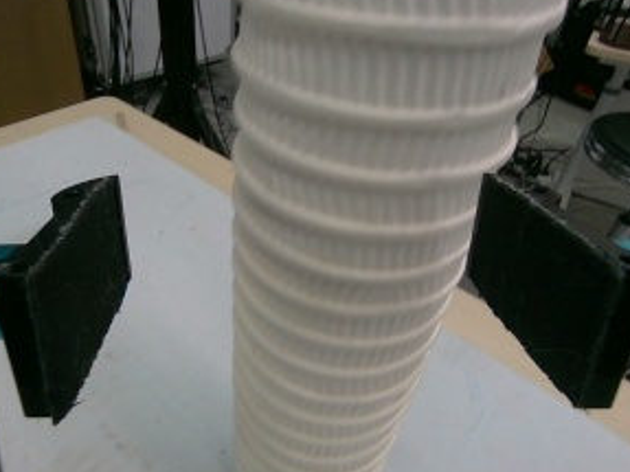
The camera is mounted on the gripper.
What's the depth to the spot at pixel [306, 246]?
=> 127 millimetres
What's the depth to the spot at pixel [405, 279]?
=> 130 millimetres
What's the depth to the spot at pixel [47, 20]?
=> 1665 millimetres
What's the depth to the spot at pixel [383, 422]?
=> 181 millimetres
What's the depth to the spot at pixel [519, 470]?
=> 326 millimetres
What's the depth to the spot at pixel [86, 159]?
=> 558 millimetres
